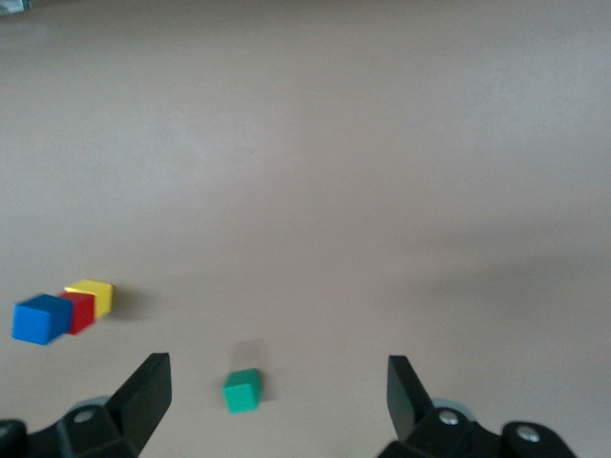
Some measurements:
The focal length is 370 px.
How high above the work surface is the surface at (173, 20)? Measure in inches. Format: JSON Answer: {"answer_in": 0.0}
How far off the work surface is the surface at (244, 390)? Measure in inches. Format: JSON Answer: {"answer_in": 1.8}
